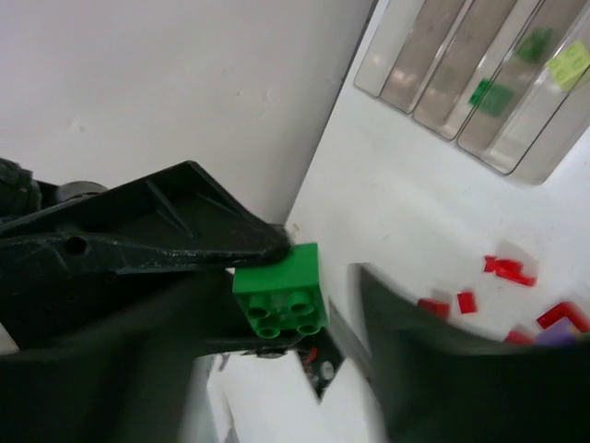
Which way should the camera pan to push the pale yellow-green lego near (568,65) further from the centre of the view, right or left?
left
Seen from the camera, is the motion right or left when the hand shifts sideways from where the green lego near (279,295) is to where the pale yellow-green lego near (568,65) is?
right
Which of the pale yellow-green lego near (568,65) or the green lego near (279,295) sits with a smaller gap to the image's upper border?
the pale yellow-green lego
